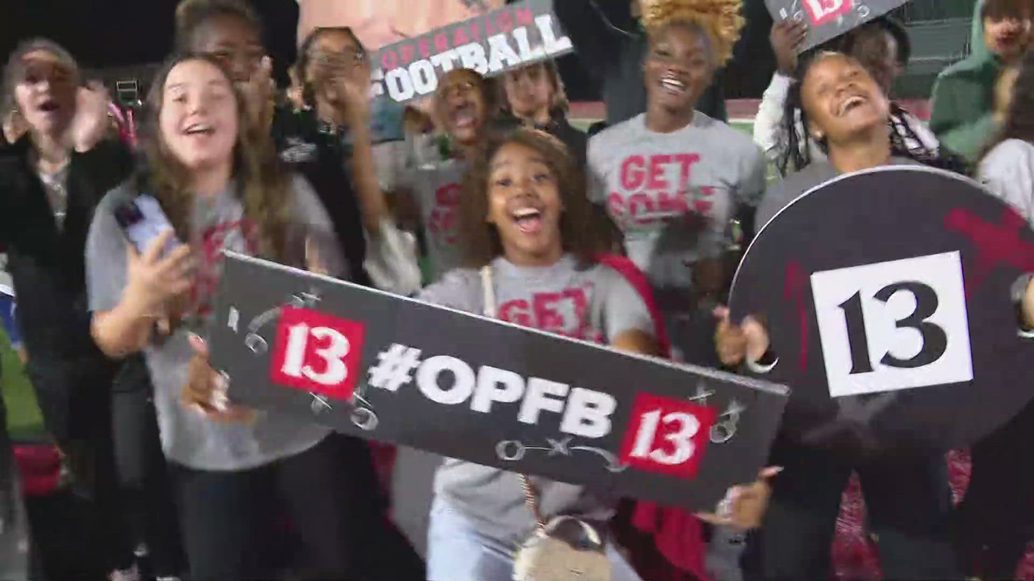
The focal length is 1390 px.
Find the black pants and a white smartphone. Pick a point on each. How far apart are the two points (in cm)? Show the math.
Black pants: pixel (309, 510), depth ~ 281.1 cm
White smartphone: pixel (144, 222), depth ~ 269.1 cm
Gap in the image plane ~ 65.2 cm
Depth gap = 281.1 - 269.1 = 12.0 cm
Total distance = sqrt(gap in the image plane**2 + depth gap**2) = sqrt(65.2**2 + 12.0**2) = 66.3 cm
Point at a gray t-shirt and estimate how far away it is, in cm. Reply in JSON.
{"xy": [177, 352], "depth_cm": 274.1}
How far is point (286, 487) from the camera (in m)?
2.80
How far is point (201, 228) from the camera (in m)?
2.70
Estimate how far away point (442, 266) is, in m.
2.77
